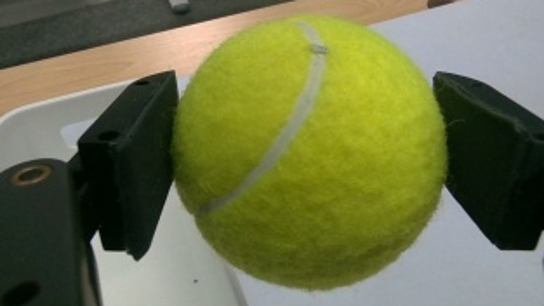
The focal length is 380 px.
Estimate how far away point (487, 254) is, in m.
0.272
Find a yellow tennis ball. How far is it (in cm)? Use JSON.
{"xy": [308, 141], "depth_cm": 6.2}
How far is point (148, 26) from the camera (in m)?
1.467
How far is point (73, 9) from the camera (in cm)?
150.1
